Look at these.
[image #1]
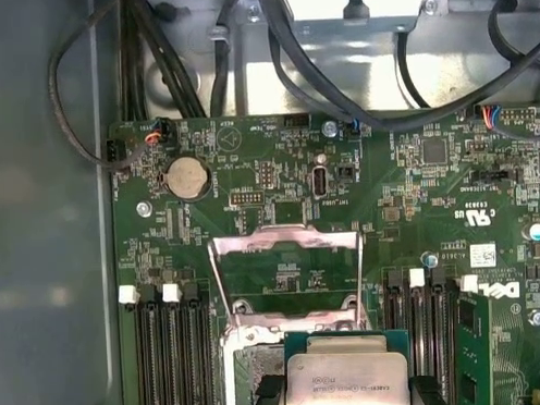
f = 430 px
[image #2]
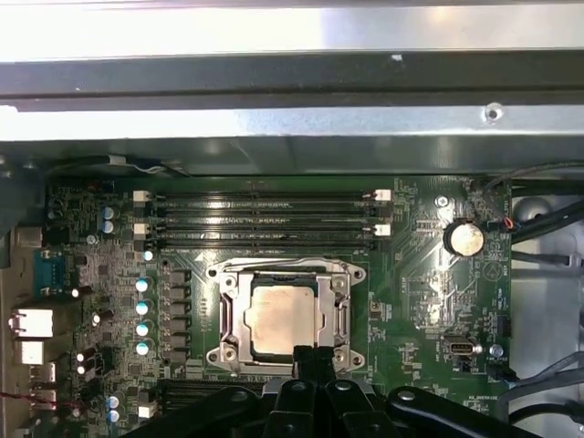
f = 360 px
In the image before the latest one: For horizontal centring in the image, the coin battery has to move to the right.
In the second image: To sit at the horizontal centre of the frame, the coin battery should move left.
